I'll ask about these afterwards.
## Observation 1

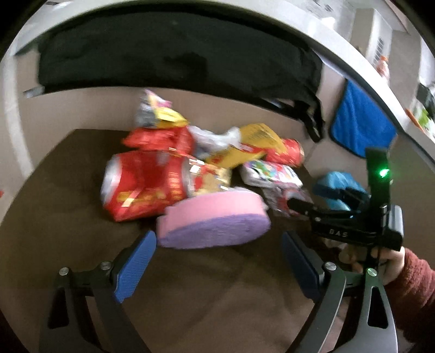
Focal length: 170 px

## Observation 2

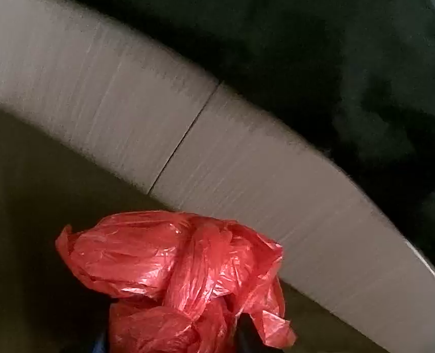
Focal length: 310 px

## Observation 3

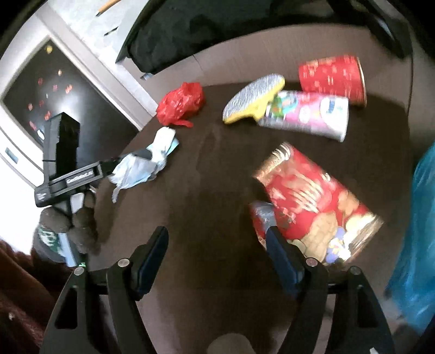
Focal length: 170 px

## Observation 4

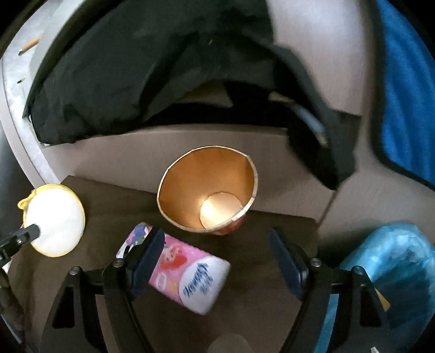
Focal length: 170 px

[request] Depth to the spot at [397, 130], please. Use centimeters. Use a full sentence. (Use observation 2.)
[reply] The distance from the camera to the spot at [397, 130] comes out to 15.4 centimetres.
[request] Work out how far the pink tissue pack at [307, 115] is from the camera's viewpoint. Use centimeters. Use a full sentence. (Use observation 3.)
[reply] The depth of the pink tissue pack at [307, 115] is 14.4 centimetres.
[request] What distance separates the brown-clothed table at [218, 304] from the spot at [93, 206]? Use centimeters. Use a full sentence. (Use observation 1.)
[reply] The brown-clothed table at [218, 304] and the spot at [93, 206] are 18.4 centimetres apart.
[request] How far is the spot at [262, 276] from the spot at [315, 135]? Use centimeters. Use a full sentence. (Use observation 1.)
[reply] From the spot at [262, 276] to the spot at [315, 135] it is 32.0 centimetres.
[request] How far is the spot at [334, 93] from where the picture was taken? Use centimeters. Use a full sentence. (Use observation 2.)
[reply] From where the picture was taken, the spot at [334, 93] is about 15.2 centimetres away.
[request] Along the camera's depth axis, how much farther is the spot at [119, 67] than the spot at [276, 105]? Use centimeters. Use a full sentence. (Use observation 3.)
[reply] The difference in camera distance, the spot at [119, 67] minus the spot at [276, 105], is 38.9 centimetres.
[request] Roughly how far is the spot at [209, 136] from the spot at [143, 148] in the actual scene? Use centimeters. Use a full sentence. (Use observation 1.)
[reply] In the real scene, the spot at [209, 136] and the spot at [143, 148] are separated by 9.5 centimetres, point to point.
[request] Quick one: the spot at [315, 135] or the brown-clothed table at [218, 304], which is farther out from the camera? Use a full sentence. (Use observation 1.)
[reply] Between the brown-clothed table at [218, 304] and the spot at [315, 135], the object deeper in the scene is the spot at [315, 135].
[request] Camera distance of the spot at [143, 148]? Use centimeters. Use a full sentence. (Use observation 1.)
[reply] The spot at [143, 148] has a depth from the camera of 20.5 centimetres.
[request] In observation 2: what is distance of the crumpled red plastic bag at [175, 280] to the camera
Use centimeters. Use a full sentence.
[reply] The range from the camera to the crumpled red plastic bag at [175, 280] is 10.5 centimetres.
